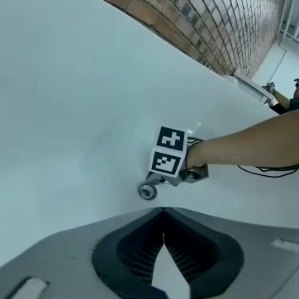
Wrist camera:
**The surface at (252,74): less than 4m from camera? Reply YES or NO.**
YES

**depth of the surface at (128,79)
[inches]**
12.7in

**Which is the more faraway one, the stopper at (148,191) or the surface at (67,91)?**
the stopper at (148,191)

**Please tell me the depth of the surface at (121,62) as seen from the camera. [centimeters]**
28.0cm

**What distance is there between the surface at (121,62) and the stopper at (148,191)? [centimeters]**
38.3cm

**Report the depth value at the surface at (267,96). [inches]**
34.8in

